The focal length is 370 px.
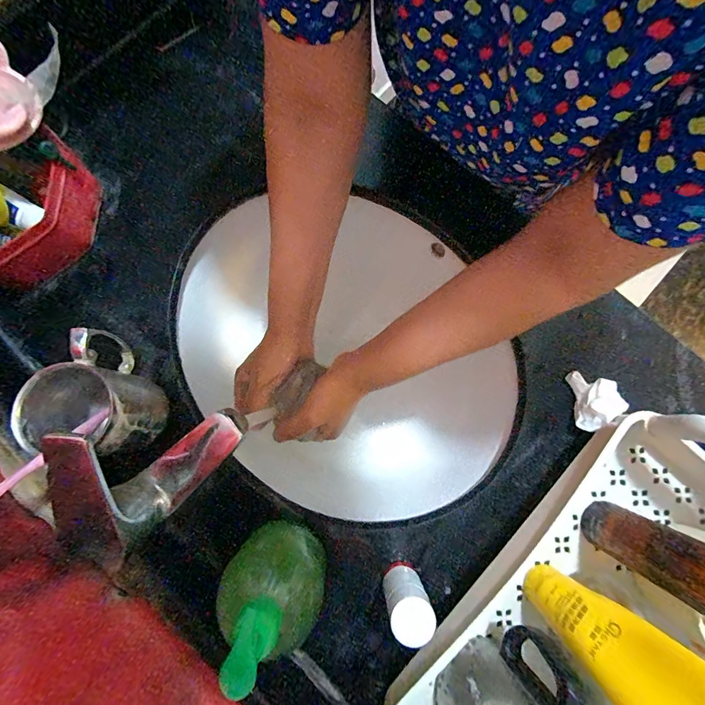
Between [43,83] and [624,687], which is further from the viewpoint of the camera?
[43,83]

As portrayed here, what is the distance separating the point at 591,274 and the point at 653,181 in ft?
0.27

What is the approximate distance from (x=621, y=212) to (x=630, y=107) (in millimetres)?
56

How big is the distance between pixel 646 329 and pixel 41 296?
66.9 centimetres

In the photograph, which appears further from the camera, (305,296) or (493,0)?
(305,296)

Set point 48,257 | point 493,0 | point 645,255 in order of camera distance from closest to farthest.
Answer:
point 493,0 → point 645,255 → point 48,257

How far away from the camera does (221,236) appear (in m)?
0.48

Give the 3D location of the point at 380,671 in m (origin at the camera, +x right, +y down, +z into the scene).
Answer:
(0.026, 0.295, 0.341)

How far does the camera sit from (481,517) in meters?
0.38

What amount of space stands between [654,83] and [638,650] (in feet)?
1.08

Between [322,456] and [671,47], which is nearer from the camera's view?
[671,47]

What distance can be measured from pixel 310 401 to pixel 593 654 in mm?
288

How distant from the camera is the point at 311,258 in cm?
37.4

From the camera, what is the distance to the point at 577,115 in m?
0.21

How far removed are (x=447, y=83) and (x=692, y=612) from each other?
1.400 ft

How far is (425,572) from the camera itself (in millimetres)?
363

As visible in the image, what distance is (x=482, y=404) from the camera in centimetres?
45.9

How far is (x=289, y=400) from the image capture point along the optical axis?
0.39 meters

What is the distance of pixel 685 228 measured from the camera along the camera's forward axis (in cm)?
20.7

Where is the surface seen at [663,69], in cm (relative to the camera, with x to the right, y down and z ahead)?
(14.1, -12.8, 16.8)

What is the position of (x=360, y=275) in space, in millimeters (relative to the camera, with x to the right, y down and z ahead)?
(13, -118, 566)

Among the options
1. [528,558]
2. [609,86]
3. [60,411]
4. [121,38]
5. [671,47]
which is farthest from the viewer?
[121,38]

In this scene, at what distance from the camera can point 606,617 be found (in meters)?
0.26
